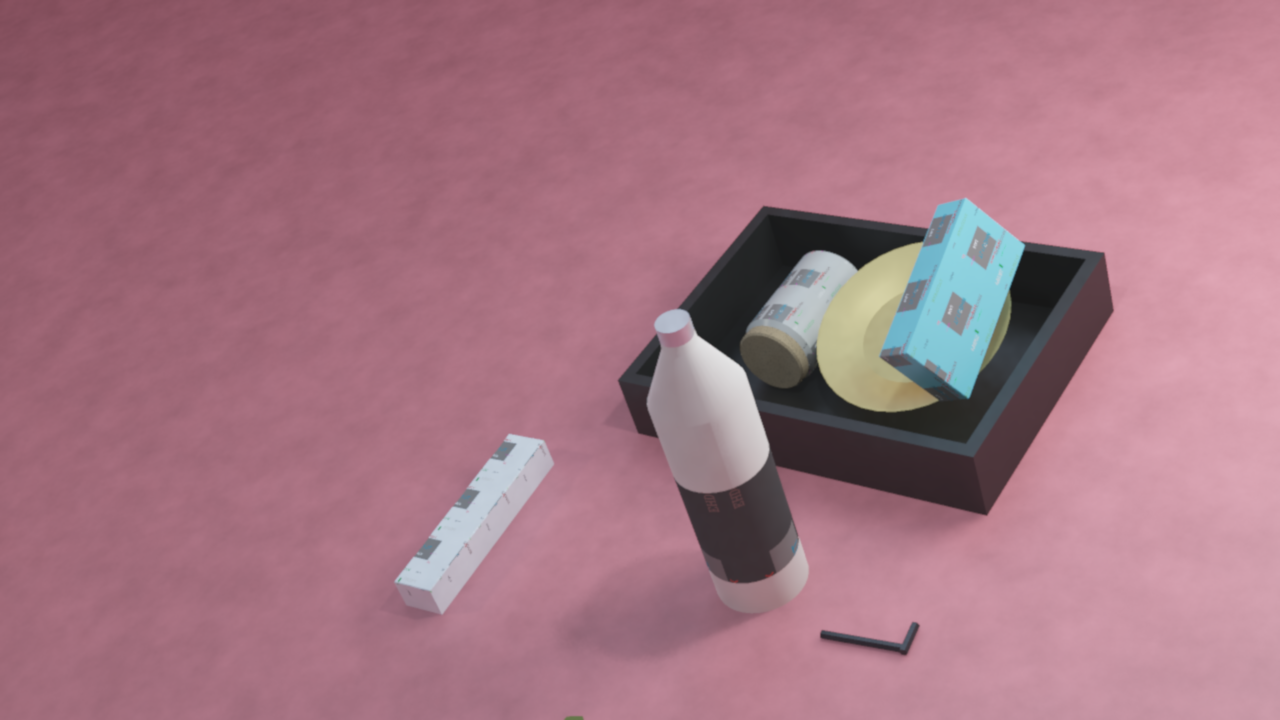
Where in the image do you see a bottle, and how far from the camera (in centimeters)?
(724, 470), 152.6 centimeters

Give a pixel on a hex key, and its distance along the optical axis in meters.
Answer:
[874,642], 1.559 meters

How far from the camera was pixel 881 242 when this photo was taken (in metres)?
1.912

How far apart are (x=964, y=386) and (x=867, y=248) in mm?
299

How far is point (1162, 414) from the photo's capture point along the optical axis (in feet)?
5.514

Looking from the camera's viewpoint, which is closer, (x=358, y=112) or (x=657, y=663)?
(x=657, y=663)

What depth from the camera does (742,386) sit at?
1510 mm

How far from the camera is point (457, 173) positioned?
2.397m

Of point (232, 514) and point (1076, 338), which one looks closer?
point (1076, 338)

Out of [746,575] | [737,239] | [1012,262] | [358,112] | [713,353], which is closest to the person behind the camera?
[713,353]

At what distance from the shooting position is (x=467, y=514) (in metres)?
1.800

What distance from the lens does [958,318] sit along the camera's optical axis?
1.680 meters

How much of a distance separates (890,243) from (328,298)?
0.742 meters

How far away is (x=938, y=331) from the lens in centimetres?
166.5

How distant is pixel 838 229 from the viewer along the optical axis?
193.6 centimetres

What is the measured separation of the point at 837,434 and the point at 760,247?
14.01 inches

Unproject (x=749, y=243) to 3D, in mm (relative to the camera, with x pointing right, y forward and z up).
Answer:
(119, 1963, 127)

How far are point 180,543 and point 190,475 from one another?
114 mm

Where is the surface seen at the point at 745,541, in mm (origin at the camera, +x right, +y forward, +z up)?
(93, 1578, -159)
